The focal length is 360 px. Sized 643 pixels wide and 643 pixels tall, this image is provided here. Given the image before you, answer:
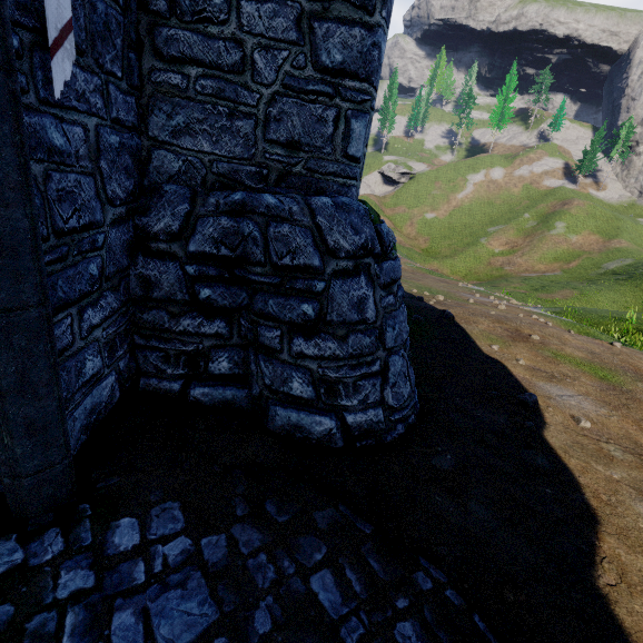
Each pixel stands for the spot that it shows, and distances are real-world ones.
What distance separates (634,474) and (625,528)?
4.34 feet

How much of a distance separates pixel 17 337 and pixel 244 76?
11.5 feet

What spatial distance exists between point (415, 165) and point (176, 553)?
85.2m

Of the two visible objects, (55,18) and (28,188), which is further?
(55,18)

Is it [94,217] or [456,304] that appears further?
[456,304]

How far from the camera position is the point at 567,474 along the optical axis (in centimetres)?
440

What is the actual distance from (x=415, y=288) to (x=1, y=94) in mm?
14259

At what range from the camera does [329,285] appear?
4002 mm

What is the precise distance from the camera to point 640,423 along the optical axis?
5.99 metres

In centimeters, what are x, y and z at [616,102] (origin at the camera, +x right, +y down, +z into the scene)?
(5891, -4355, 7086)

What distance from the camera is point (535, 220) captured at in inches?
2305

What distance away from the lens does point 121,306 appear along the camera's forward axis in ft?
13.8

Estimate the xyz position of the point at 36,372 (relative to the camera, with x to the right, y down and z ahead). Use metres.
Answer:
(-2.00, 0.36, 2.53)

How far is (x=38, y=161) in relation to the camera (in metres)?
2.61

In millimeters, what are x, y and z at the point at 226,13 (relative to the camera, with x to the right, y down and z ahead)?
(-1006, -3263, 3843)

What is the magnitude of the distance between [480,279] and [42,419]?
175ft

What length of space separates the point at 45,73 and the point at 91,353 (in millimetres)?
2363

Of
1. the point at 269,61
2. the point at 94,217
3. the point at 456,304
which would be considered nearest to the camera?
the point at 94,217

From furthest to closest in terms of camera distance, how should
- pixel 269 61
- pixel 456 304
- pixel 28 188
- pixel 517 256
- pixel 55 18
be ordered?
pixel 517 256 → pixel 456 304 → pixel 269 61 → pixel 55 18 → pixel 28 188

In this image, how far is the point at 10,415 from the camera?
2.50 m

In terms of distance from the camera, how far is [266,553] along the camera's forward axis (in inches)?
117

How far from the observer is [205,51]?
13.0 feet

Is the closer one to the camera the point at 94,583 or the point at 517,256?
the point at 94,583
